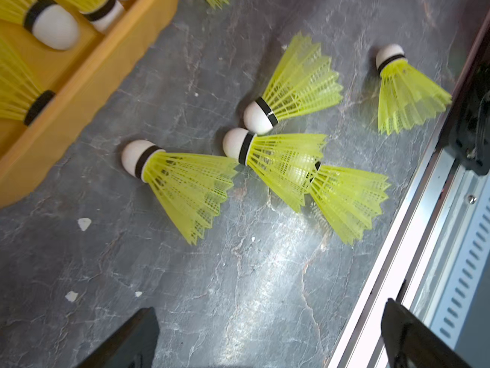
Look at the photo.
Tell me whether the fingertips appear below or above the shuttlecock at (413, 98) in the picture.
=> In the picture, the fingertips are below the shuttlecock at (413, 98).
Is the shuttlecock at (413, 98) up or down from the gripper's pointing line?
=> You'd move up.
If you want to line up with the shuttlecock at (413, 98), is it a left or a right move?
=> Easy: right.
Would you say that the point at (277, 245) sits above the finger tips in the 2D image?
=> Yes.
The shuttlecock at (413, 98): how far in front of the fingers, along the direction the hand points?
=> 6.5 in more.
